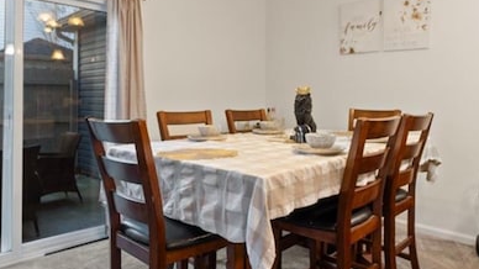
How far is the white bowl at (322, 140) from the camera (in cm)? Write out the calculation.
Edge pixels: (305, 140), (335, 140)
True size ≈ 13.7 cm
Size in the image = 335 - 305 = 30 px
Focal length ≈ 370 px
Depth = focal length · true size / size in the image = 370 · 13.7 / 30 = 169.0 cm
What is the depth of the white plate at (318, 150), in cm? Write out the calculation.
Edge pixels: (293, 150), (344, 151)
True size ≈ 23.2 cm
Size in the image = √((344 - 293)² + (151 - 150)²) = 51 px
Depth = focal length · true size / size in the image = 370 · 23.2 / 51 = 168.3 cm
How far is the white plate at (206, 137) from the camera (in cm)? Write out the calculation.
Edge pixels: (187, 138), (226, 137)
True size ≈ 23.3 cm
Size in the image = √((226 - 187)² + (138 - 137)²) = 39 px
Depth = focal length · true size / size in the image = 370 · 23.3 / 39 = 221.1 cm
